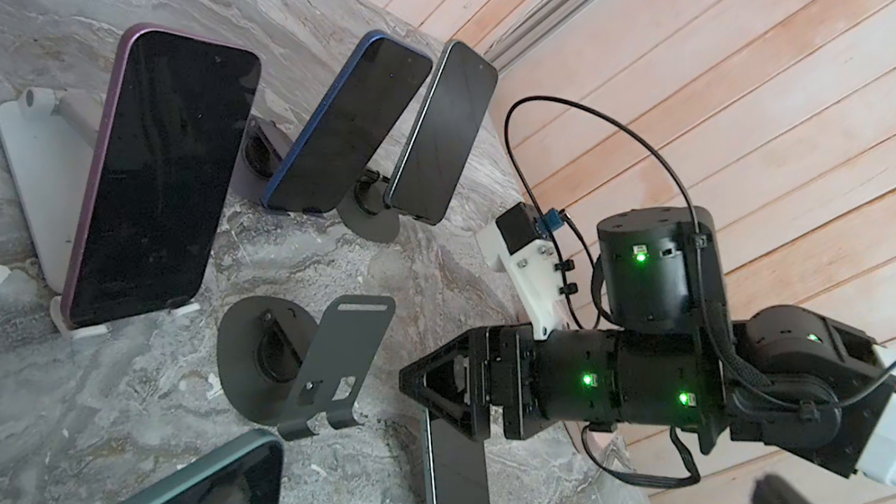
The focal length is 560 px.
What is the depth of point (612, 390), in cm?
35.5
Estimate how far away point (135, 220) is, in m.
0.28
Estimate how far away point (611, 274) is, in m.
0.34
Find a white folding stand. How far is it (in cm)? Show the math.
Pixel: (49, 121)
Endpoints: (48, 90), (55, 324)
Size in the image = √((55 − 48)² + (324 − 90)²) = 234 px
Physical size ≈ 12.1 cm
Depth = focal length × physical size ÷ size in the image = 560 × 12.1 ÷ 234 = 29.0 cm
